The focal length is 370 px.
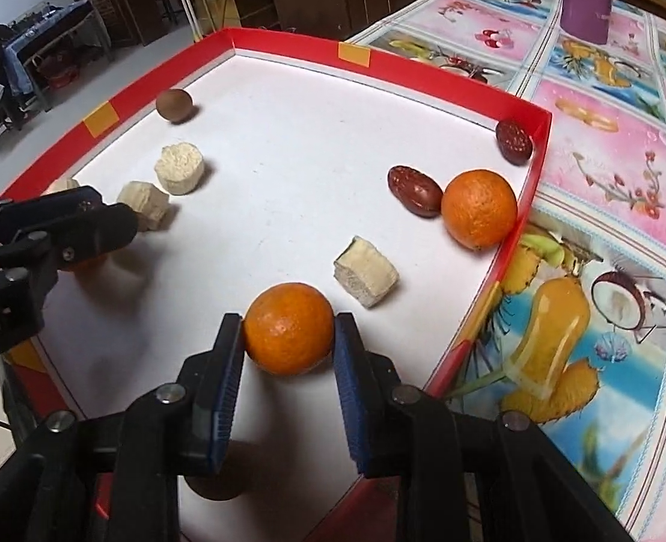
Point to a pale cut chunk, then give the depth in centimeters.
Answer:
(366,279), 13.2 centimeters

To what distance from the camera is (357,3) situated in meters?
1.17

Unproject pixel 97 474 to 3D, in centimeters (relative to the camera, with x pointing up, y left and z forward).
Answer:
(-4.7, 4.9, 6.1)

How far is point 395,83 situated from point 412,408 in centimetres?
20.5

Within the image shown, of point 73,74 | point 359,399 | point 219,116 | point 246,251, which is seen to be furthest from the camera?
point 73,74

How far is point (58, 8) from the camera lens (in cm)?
235.1

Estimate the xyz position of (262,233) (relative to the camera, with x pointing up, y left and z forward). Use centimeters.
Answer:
(1.7, 3.2, 16.6)

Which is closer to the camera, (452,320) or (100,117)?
(452,320)

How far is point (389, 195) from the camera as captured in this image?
173 mm

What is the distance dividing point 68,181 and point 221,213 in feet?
0.34

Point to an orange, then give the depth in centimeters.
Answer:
(288,328), 10.9 centimeters

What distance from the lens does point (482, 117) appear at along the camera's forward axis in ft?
0.64

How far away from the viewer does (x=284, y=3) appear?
1.31 metres

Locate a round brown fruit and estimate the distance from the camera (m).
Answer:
(174, 104), 0.209 m

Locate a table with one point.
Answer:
(651, 174)

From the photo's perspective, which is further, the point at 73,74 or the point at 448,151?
the point at 73,74

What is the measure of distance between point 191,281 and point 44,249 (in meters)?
0.07

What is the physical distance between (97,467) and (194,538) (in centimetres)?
6.3

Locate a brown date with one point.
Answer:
[415, 190]

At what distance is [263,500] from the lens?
0.11 metres

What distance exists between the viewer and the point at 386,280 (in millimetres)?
133

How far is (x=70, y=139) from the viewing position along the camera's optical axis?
0.642 ft
